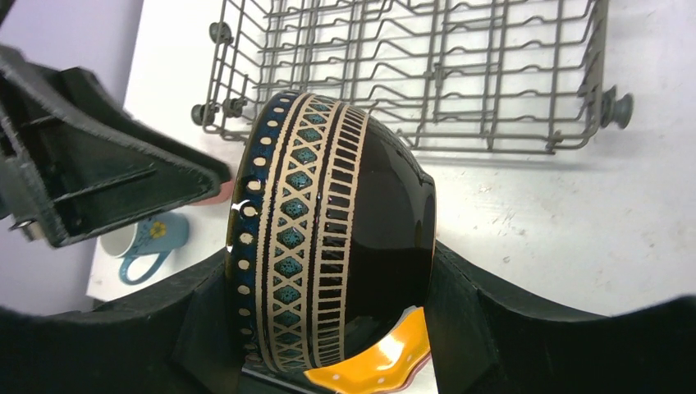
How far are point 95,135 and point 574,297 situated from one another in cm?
42.2

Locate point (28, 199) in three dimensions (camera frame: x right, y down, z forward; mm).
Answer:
(-159, 2, 176)

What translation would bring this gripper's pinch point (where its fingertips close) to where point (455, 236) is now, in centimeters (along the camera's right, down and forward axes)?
(13.0, 2.8, 26.1)

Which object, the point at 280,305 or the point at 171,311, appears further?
the point at 280,305

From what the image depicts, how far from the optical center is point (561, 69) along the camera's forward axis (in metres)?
0.39

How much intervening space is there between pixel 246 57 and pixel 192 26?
19.3 centimetres

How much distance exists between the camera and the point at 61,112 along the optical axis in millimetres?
172

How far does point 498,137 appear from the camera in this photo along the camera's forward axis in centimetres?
40.1

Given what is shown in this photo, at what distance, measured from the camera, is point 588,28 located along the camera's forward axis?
1.196 feet

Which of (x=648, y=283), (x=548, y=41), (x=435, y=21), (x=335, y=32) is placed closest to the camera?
(x=648, y=283)

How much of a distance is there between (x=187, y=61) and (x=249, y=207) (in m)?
0.65

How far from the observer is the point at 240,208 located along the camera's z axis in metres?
0.10

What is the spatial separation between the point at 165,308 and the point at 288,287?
0.113ft

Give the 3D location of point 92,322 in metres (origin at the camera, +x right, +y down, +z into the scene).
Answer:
(-0.035, 0.017, 0.048)

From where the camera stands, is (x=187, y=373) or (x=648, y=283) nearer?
(x=187, y=373)

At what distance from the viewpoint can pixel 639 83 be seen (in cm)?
35.9

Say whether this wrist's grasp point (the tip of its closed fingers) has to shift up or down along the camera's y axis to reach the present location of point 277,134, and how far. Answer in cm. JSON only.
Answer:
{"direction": "up", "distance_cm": 3.7}

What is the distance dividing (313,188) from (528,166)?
36.0cm

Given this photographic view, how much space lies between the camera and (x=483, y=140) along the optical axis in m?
0.41

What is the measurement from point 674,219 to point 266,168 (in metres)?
0.41

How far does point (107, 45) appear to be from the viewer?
67.4 centimetres

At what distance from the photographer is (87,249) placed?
67.1cm

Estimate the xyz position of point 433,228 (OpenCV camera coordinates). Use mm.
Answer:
(31, 11, 123)

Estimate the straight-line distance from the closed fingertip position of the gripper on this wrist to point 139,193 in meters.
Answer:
0.12

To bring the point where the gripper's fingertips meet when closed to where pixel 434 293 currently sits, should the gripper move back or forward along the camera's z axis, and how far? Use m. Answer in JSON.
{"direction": "back", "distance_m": 0.031}

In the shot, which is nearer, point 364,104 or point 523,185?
point 523,185

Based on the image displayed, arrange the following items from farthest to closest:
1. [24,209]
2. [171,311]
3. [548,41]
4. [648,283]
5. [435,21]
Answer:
1. [435,21]
2. [548,41]
3. [648,283]
4. [24,209]
5. [171,311]
